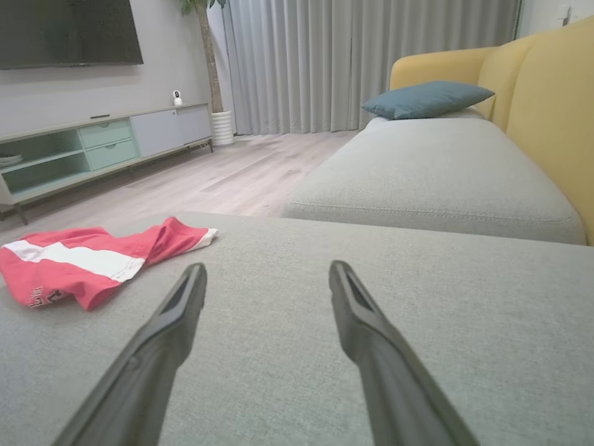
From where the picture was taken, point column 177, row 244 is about 38.2 cm away.
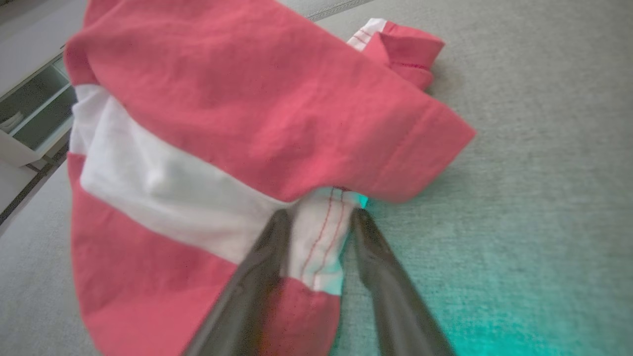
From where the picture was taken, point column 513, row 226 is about 7.8 cm away.
